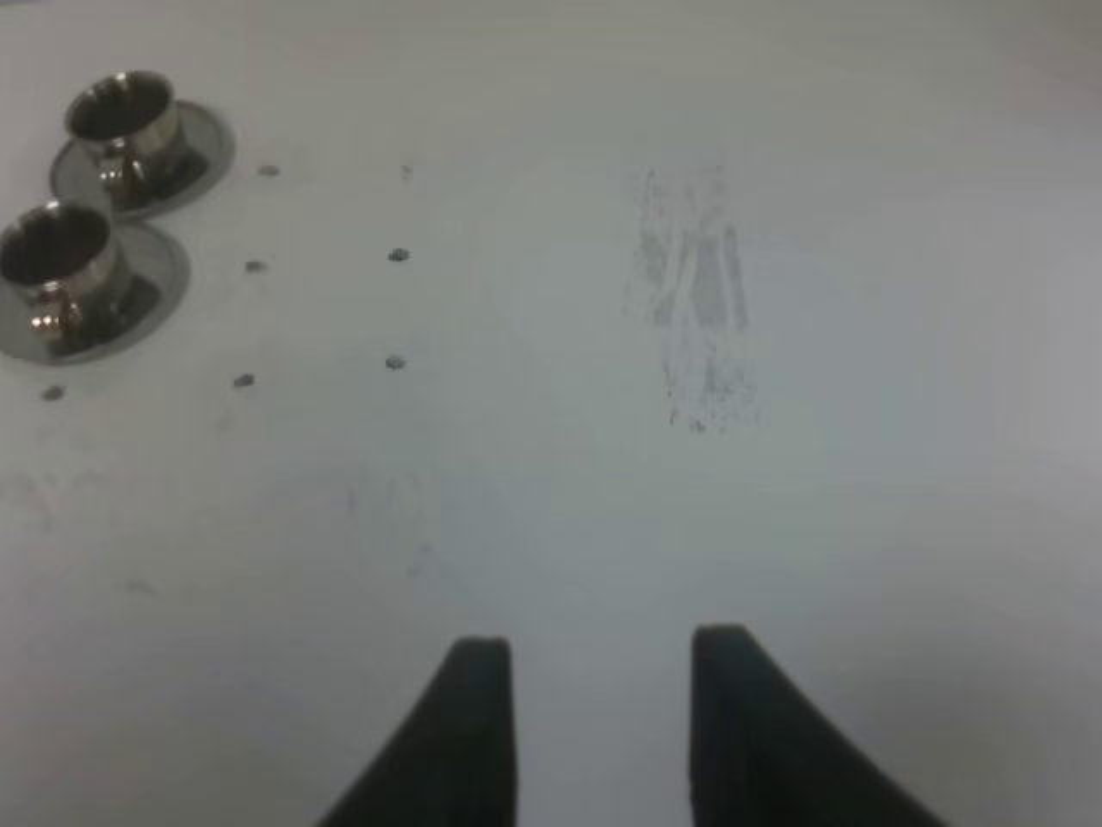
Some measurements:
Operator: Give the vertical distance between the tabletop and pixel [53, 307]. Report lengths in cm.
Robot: 2.8 centimetres
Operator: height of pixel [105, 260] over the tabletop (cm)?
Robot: 3.5 centimetres
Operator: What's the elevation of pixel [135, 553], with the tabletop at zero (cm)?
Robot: 0.0 centimetres
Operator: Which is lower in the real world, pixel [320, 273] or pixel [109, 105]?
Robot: Pixel [320, 273]
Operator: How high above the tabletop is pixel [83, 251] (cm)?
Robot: 3.7 centimetres
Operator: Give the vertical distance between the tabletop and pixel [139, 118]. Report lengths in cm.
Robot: 3.9 centimetres
